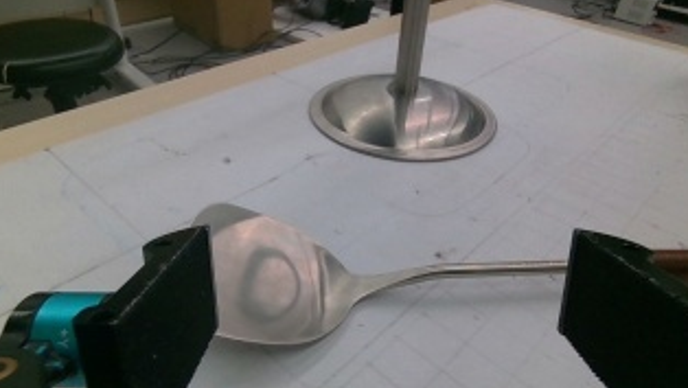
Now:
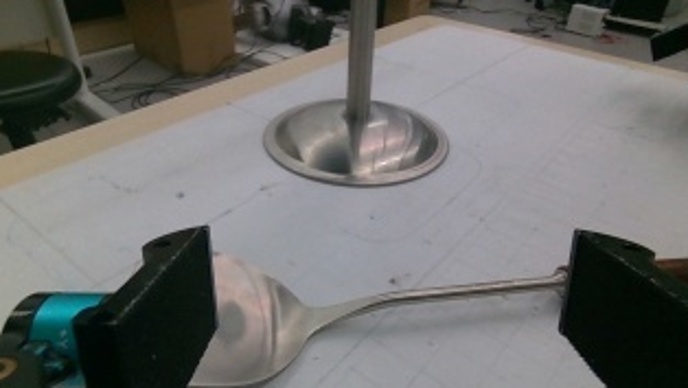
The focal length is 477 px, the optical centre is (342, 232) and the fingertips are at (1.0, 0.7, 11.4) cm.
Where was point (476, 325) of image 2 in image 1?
[522, 303]
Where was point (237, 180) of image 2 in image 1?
[283, 149]
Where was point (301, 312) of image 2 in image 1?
[347, 279]
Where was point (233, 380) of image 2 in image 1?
[281, 339]
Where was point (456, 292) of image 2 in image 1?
[502, 269]
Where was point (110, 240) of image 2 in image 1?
[160, 199]
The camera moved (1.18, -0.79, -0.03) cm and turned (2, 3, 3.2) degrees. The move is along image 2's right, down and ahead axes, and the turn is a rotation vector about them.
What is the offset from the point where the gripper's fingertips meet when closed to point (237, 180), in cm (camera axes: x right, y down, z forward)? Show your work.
Match in image 1: (283, 149)
Lens distortion: small
Without the rotation = (283, 149) rotated by (-2, -3, -3.2) degrees = (254, 170)
Shift in x = 254 - 237 = 17 px
Pixels from centre = 254 - 342 = -88 px
Depth = (focal length * move right - pixels from centre * move ahead) / shift = (477 * 1.18 - (-88) * (-0.03)) / 17 = (562.86 - 2.64) / 17 = 560.22 / 17 = 33.0 cm
Right of the camera = (x - centre x) * depth / focal length = (237 - 342) * 33.0 / 477 = -7.3 cm
Down from the camera = (y - centre y) * depth / focal length = (180 - 232) * 33.0 / 477 = -3.6 cm
Offset = (right, down, depth) - fingertips = (-7.3, -3.6, 33.0) - (1.0, 0.7, 11.4) = (-8.3, -4.3, 21.6) cm
Between the fingers? no
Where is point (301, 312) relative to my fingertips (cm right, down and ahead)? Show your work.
Match in image 1: (347, 279)
Lens distortion: small
Without the rotation = (347, 279) rotated by (-2, -3, -3.2) degrees = (325, 296)
Shift in x = 325 - 301 = 24 px
Pixels from centre = 325 - 342 = -17 px
Depth = (focal length * move right - pixels from centre * move ahead) / shift = (477 * 1.18 - (-17) * (-0.03)) / 24 = (562.86 - 0.51) / 24 = 562.35 / 24 = 23.4 cm
Right of the camera = (x - centre x) * depth / focal length = (301 - 342) * 23.4 / 477 = -2.0 cm
Down from the camera = (y - centre y) * depth / focal length = (312 - 232) * 23.4 / 477 = 3.9 cm
Offset = (right, down, depth) - fingertips = (-2.0, 3.9, 23.4) - (1.0, 0.7, 11.4) = (-3.0, 3.2, 12.0) cm
Between the fingers? no
